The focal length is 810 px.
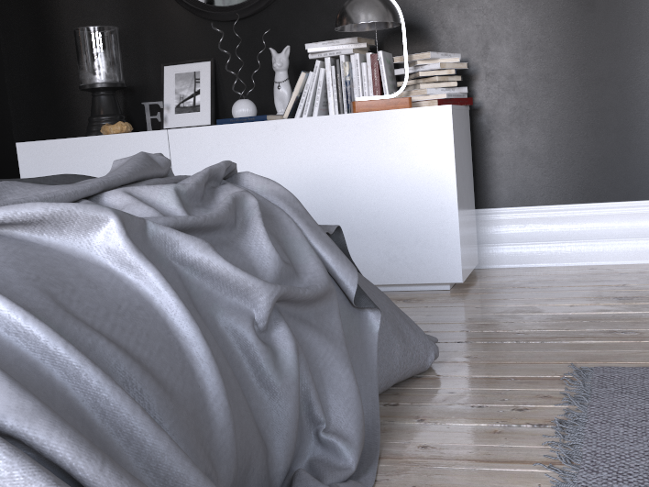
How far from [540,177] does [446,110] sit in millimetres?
842

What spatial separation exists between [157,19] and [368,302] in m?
3.19

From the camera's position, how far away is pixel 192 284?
174cm

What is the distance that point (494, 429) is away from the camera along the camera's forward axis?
6.86 feet

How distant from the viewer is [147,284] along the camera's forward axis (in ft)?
5.14

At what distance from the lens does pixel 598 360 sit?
258 cm

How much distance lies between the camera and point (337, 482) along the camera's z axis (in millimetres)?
1774

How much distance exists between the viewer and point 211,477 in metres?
1.40

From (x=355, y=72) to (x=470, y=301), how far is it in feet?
4.48

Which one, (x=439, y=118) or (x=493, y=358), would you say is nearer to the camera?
(x=493, y=358)

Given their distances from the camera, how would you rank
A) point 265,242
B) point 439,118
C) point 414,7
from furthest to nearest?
1. point 414,7
2. point 439,118
3. point 265,242

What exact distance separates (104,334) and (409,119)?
2659 millimetres

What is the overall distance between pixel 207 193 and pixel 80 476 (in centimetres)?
127

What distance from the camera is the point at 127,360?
1349mm

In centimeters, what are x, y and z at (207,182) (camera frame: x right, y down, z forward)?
(-32, -17, 227)

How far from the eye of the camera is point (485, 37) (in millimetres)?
4273

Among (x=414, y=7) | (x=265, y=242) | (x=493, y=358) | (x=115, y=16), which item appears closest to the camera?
(x=265, y=242)

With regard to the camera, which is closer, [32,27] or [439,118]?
[439,118]

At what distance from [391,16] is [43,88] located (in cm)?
248

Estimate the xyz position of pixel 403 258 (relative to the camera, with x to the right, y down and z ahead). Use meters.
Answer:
(0.38, 0.07, 3.92)

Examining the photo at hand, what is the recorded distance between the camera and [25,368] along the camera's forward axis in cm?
117

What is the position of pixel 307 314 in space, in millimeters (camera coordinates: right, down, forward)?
(-41, 174, 2008)

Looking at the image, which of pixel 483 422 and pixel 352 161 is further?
pixel 352 161
